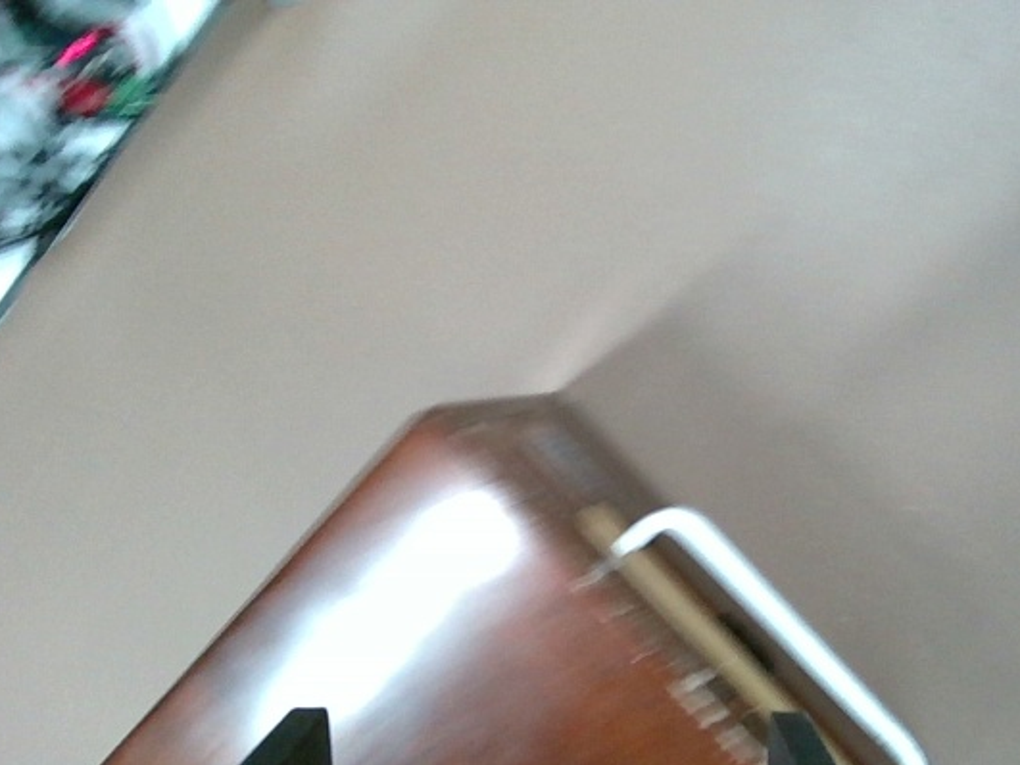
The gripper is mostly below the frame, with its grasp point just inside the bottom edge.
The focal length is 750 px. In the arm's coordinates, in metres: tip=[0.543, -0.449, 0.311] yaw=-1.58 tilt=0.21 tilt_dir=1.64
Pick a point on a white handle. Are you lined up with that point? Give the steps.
White handle: pixel (698, 537)
Going straight down, the gripper lands at: (639, 591)
Error right in the image ≈ 0.021 m
Error up in the image ≈ 0.016 m
Image right, in the arm's axes = (cos(yaw), sin(yaw)) = (cos(-1.58), sin(-1.58)) = (-0.009, -1.000)
Image up, in the arm's axes = (-sin(yaw), cos(yaw)) = (1.000, -0.009)
Move = error right · image right + error up · image up = 0.021 · (-0.009, -1.000) + 0.016 · (1.000, -0.009) = (0.016, -0.021) m
New position = tip + move = (0.543, -0.449) + (0.016, -0.021) = (0.559, -0.470) m
Length of the move = √(0.016² + (-0.021)²) = 0.026 m
Lined up (within 0.02 m)? 0.026 ≥ 0.02, so no
